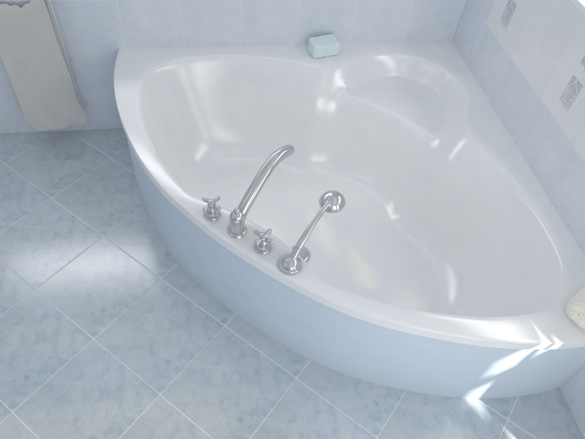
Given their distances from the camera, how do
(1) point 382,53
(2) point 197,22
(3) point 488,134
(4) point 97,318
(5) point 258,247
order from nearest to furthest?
(5) point 258,247 < (4) point 97,318 < (3) point 488,134 < (2) point 197,22 < (1) point 382,53

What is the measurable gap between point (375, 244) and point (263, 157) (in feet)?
2.27

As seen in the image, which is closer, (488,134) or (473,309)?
(473,309)

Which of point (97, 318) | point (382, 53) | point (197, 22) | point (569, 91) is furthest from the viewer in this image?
point (382, 53)

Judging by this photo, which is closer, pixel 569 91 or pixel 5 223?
pixel 569 91

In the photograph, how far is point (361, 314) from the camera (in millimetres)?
1529

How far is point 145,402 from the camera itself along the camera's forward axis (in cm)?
175

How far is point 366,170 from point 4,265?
62.2 inches

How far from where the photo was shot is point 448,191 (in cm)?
212

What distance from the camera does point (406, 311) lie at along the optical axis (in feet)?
5.04

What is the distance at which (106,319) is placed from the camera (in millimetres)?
1933

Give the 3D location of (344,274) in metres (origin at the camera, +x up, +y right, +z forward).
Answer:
(-0.22, 0.21, 2.12)

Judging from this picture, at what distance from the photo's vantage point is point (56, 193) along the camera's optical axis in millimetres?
2304

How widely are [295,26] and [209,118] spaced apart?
57 cm

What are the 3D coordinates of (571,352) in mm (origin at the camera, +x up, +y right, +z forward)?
(-409, 855, 1602)

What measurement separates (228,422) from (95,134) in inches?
61.8

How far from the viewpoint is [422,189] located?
2216 mm

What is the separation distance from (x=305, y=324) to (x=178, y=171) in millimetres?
948

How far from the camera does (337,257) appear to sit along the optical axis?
2.17m

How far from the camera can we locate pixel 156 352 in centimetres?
187

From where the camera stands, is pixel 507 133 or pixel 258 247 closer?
pixel 258 247

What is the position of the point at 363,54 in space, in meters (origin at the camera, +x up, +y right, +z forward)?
(0.75, 0.32, 2.39)

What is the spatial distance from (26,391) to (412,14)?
2167 mm
